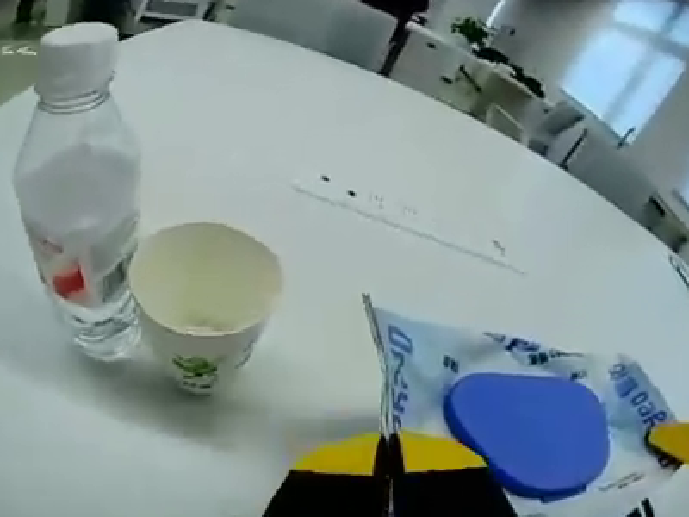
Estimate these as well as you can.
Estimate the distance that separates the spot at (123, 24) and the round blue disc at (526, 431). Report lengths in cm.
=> About 305.4 cm.
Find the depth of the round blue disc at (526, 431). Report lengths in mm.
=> Roughly 135 mm from the viewpoint.
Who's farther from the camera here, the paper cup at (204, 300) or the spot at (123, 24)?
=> The spot at (123, 24) is the farther one.
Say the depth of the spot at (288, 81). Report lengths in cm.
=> Depth: 58.1 cm.
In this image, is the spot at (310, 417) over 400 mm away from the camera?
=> nope
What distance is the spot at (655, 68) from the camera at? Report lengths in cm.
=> Close to 202.9 cm.
